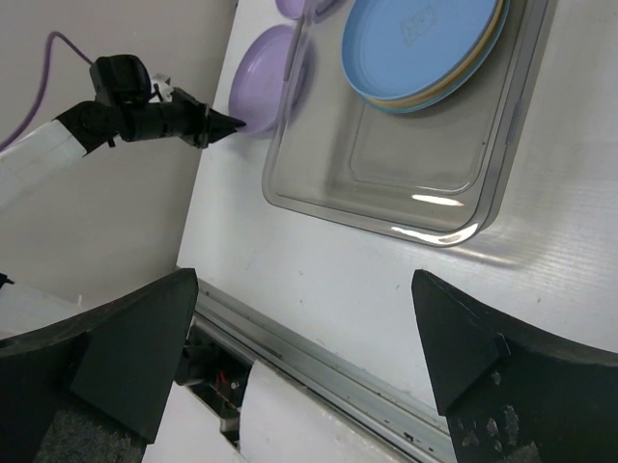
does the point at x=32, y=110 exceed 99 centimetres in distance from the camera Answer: Nope
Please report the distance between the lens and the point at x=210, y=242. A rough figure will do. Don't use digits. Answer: Seventy-four centimetres
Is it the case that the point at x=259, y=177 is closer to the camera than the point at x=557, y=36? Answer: Nope
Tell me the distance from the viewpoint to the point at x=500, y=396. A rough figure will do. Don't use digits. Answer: Eight centimetres
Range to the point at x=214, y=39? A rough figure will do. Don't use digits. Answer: Eighty-six centimetres
